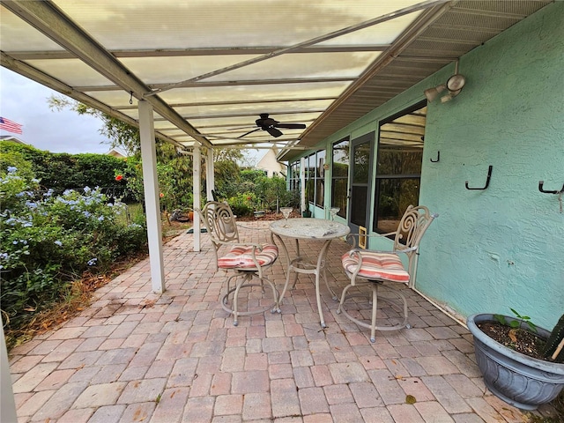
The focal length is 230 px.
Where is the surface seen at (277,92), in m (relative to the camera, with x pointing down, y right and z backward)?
(-1.39, -0.06, -2.67)

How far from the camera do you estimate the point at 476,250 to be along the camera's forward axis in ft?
6.36

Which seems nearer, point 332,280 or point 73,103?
point 332,280

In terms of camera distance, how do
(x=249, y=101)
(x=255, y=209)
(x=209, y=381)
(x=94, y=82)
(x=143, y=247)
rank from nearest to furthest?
1. (x=209, y=381)
2. (x=94, y=82)
3. (x=249, y=101)
4. (x=143, y=247)
5. (x=255, y=209)

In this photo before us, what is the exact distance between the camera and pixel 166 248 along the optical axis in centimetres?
443

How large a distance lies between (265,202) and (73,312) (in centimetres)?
717

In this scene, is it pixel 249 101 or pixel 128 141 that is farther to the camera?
pixel 128 141

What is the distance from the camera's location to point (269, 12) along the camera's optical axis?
134 cm

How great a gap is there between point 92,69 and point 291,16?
65.4 inches

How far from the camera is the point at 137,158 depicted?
332 inches

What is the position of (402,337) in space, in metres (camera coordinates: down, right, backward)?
(1.03, 0.98, -1.86)

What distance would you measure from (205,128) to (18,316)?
3.32 meters

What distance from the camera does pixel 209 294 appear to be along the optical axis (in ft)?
8.55

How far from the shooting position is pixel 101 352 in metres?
1.72

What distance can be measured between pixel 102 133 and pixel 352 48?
11666 millimetres

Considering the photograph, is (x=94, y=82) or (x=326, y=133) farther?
(x=326, y=133)

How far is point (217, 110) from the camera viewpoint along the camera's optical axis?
10.3 feet

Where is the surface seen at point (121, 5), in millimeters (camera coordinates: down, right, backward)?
(-1121, -876, -1240)

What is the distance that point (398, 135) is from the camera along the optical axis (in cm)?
309

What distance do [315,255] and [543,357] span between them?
9.41 ft

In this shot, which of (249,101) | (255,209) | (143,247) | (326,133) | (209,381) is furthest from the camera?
(255,209)

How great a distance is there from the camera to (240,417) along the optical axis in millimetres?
1231

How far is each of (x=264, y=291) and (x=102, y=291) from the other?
1.89m
